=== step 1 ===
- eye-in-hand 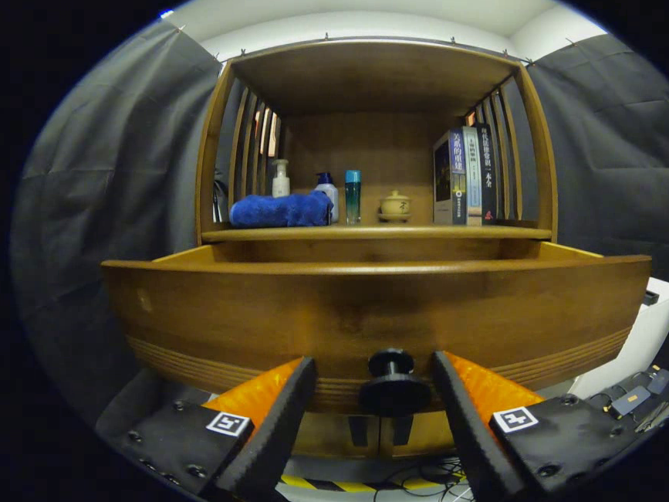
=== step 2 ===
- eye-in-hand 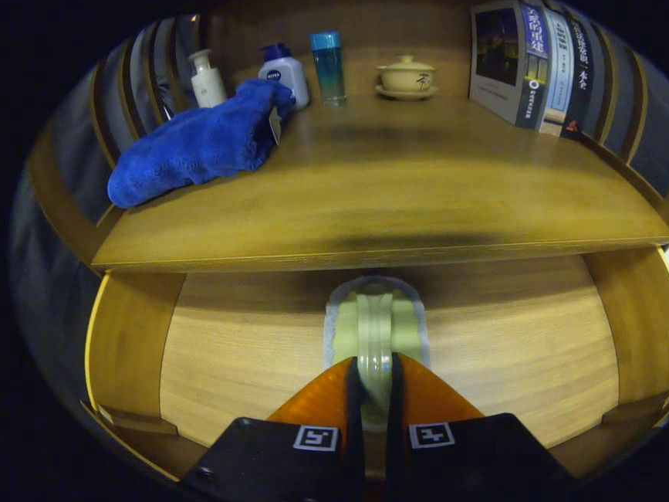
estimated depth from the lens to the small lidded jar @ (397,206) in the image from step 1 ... 0.592 meters
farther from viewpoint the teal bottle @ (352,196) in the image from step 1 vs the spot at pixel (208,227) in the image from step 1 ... The teal bottle @ (352,196) in the image from step 1
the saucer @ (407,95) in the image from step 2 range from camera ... 0.271 meters
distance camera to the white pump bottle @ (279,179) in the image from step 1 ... 0.626 meters
